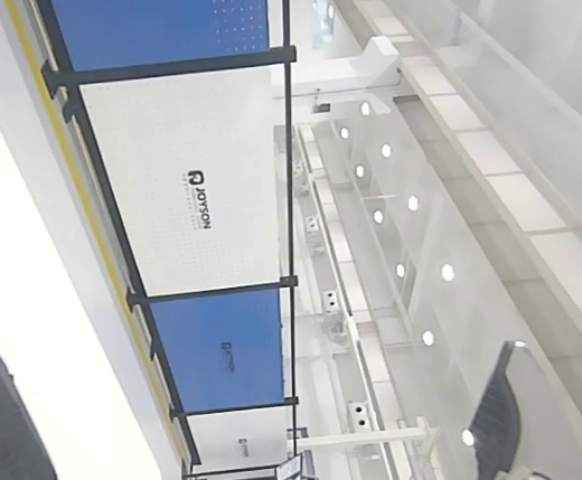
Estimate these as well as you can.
The camera is separated from pixel (441, 417) by 5.56m.
Going straight from pixel (519, 113) to pixel (441, 417) covers 3.16m.
The 3D distance between pixel (541, 159) and pixel (29, 227) comes to 4.84m.
